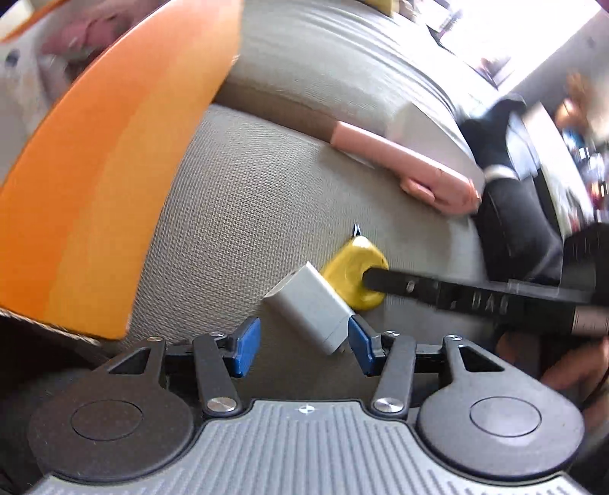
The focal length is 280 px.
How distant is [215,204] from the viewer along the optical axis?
20.5 cm

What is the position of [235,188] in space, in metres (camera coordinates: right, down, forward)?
(-0.056, -0.050, 0.216)

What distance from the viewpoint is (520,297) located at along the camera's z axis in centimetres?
11.2

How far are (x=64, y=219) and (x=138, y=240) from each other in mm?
69

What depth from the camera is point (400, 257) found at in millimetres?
258

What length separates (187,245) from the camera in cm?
18.8

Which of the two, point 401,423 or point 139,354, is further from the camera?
point 139,354

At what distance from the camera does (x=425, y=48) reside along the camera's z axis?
509mm

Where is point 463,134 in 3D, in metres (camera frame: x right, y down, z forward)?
(0.273, -0.209, 0.421)

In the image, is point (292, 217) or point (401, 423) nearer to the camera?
point (401, 423)

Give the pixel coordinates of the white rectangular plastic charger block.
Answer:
(310, 308)

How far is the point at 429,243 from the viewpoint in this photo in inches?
11.02

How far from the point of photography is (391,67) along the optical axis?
375mm

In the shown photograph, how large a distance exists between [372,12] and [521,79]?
2.378 meters

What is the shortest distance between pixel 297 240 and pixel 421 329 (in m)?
0.137

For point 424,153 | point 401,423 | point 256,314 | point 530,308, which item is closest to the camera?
point 401,423

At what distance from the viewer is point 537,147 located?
1797 mm

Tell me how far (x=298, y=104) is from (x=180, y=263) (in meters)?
0.209
